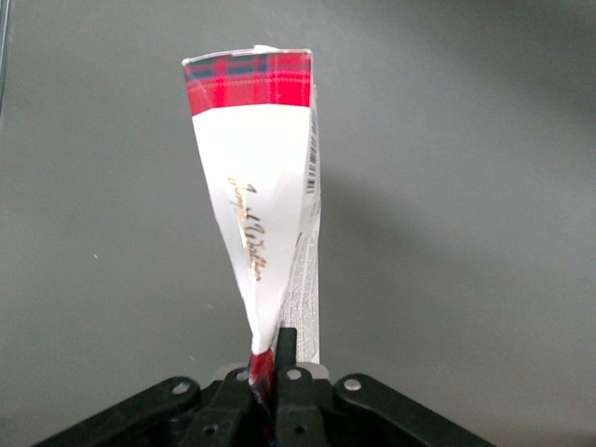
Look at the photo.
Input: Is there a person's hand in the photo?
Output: No, there is no hand in view.
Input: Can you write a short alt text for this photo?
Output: A black gripper pinches a white package with a red tartan band against a plain grey background.
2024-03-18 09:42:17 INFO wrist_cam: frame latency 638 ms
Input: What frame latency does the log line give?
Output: 638 ms
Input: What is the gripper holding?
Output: A white and red tartan package
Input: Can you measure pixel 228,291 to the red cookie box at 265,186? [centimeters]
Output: ~48.8 cm
